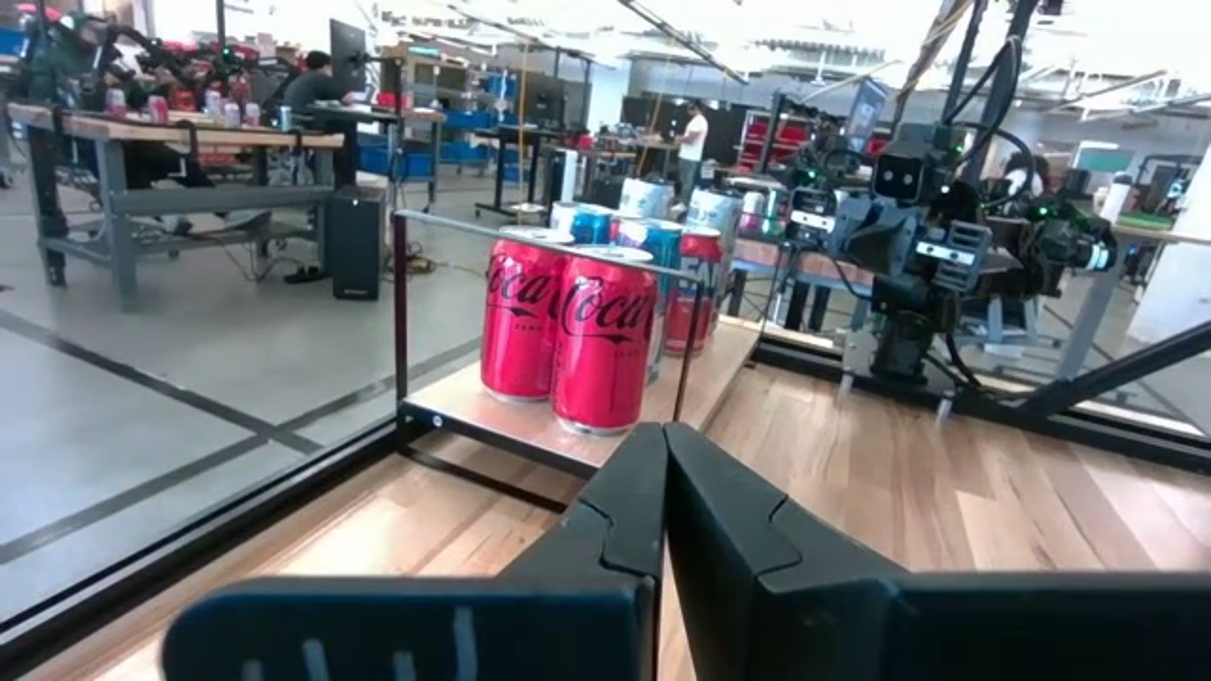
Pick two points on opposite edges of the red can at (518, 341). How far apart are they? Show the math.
True span: about 11.6 cm
Edge pixels: (511, 400), (530, 245)
Span in the image = sqrt((530 - 511)^2 + (400 - 245)^2) = 156 px
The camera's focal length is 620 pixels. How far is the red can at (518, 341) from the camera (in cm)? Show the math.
Distance from the camera = focal length * true span / span in the image = 620 * 11.6 / 156 = 46.1 cm
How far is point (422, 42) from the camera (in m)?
4.342
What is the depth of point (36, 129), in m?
2.694
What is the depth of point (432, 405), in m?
0.435
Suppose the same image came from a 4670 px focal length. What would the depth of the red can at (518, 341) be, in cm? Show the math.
Distance from the camera = focal length * true span / span in the image = 4670 * 11.6 / 156 = 347.3 cm
